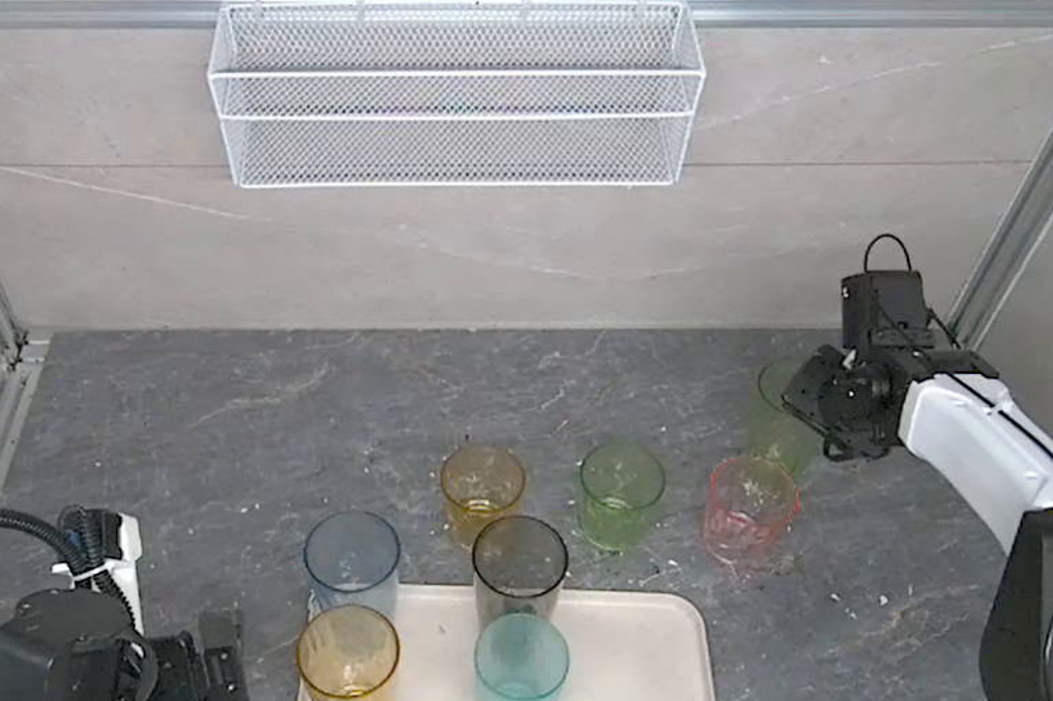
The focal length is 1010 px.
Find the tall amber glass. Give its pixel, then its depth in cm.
(356, 647), 86.4 cm
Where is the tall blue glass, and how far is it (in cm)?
(353, 545), 87.4 cm
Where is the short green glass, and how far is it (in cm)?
(618, 490), 104.6 cm
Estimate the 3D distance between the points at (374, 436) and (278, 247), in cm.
25.1
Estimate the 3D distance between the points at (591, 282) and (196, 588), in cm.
58.3
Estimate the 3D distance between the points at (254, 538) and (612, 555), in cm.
37.2
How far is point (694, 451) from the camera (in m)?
1.125
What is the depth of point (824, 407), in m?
0.897
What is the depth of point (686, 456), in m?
1.120
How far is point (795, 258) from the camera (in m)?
1.195
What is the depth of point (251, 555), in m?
1.037
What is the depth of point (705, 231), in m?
1.153
